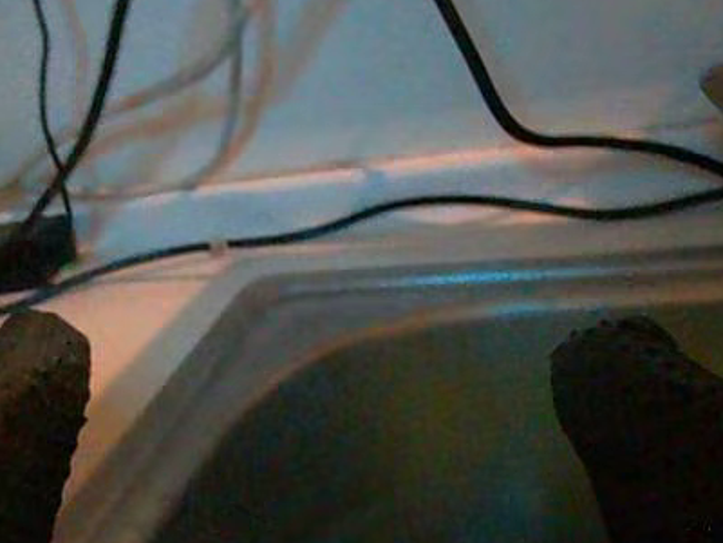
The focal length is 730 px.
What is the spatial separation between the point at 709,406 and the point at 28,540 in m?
0.072

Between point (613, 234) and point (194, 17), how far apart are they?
24.3 cm

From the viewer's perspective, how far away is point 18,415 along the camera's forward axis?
7.2cm

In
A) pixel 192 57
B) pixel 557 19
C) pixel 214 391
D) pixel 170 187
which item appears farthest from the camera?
pixel 170 187

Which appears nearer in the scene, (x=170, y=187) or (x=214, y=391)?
(x=214, y=391)

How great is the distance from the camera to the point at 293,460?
0.975 ft

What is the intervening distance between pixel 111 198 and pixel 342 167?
15.5 cm

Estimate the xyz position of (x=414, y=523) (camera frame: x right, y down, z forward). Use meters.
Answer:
(0.024, 0.119, 0.341)

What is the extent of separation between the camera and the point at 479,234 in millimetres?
390

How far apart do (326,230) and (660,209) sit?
0.567ft

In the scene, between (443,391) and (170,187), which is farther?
(170,187)

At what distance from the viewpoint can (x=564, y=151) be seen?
37.7 centimetres

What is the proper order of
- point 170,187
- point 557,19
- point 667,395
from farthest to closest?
point 170,187 → point 557,19 → point 667,395

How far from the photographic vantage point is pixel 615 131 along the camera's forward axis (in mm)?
367

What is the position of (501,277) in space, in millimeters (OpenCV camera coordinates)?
(64, 3, 345)

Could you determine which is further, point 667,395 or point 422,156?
point 422,156

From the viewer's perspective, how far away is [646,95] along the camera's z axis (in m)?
0.357

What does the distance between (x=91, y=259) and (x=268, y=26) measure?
0.625ft

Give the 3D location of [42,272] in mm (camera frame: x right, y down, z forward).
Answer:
(-200, 1, 434)

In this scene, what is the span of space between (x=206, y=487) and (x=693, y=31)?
0.937 feet

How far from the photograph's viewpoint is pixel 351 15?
372 mm

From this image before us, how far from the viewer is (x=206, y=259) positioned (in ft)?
1.403

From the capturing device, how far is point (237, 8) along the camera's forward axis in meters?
0.379
